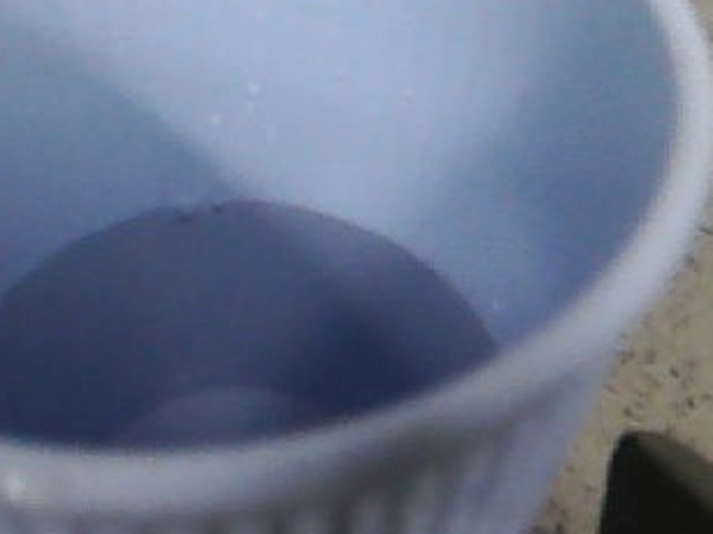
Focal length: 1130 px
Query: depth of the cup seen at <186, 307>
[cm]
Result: 15.6 cm or so.
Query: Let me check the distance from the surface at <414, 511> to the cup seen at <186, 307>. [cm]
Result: 8.6 cm or so.
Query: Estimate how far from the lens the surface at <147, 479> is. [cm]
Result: Roughly 6.5 cm from the viewpoint.
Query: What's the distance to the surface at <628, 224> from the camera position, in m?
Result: It's 0.097 m away.
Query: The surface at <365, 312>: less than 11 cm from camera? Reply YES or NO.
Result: NO
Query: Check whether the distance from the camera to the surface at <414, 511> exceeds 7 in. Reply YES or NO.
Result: NO
